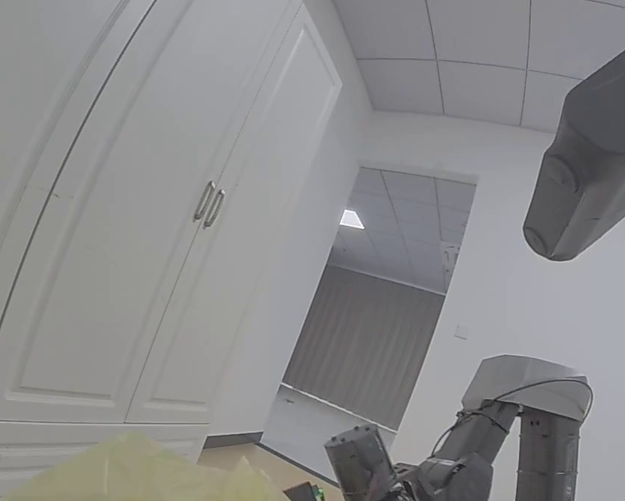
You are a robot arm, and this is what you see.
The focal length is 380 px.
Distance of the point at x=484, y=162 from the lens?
285.7 cm
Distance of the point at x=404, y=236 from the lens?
551.7 cm
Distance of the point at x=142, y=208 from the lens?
79.0 cm
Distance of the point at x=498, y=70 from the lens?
244.5 cm
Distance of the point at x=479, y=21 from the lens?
214.8 cm
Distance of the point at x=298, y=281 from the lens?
284.9 cm
